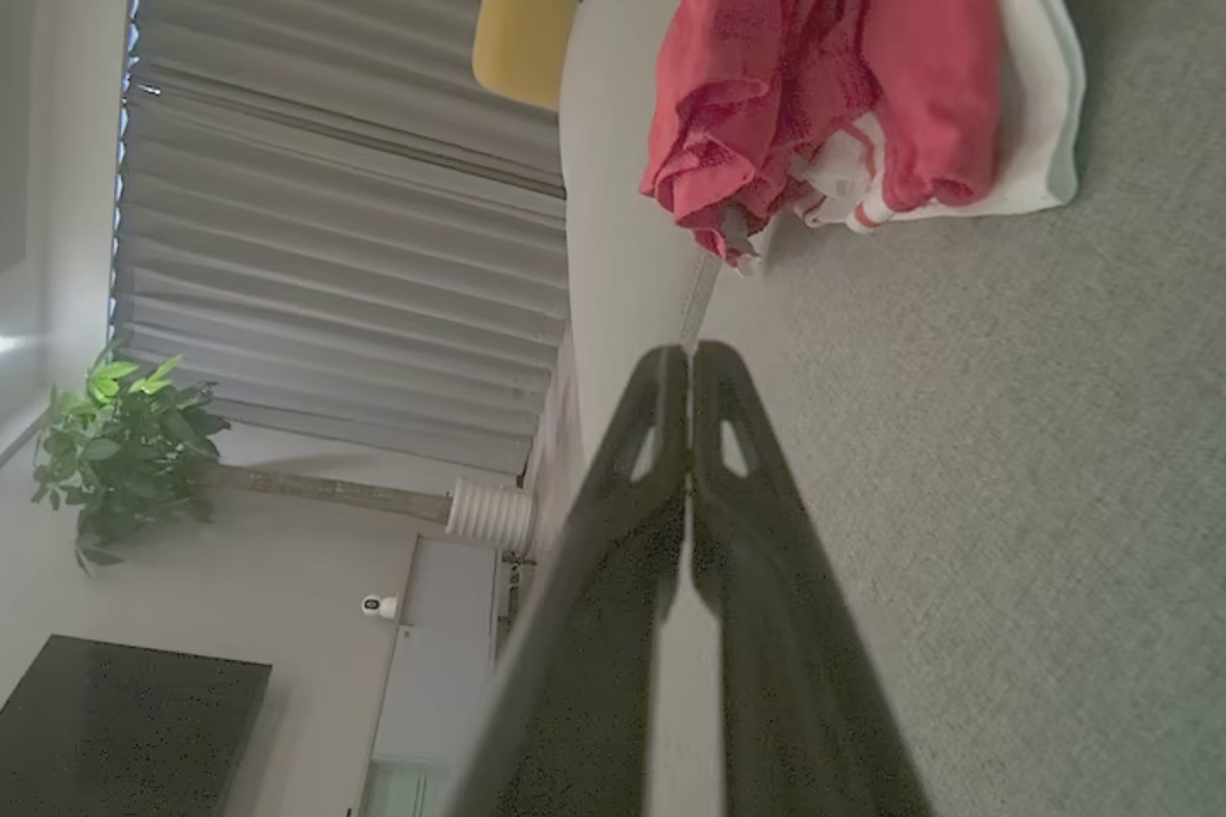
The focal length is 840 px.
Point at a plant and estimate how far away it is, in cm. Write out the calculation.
Location: (123, 444)
Endpoints: (106, 565), (143, 374)
Span in the image = sqrt((143 - 106)**2 + (565 - 374)**2) = 195 px
Actual span ~ 75.8 cm
Distance = focal length * actual span / span in the image = 840 * 75.8 / 195 = 326.5 cm
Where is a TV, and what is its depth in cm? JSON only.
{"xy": [101, 768], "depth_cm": 239.9}
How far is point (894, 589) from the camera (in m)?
0.217
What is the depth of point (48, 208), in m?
3.649
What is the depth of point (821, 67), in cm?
23.8
